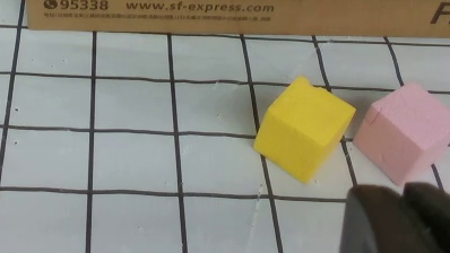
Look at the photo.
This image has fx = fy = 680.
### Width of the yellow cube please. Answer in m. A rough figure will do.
approx. 0.04 metres

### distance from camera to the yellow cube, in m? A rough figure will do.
approx. 0.37 metres

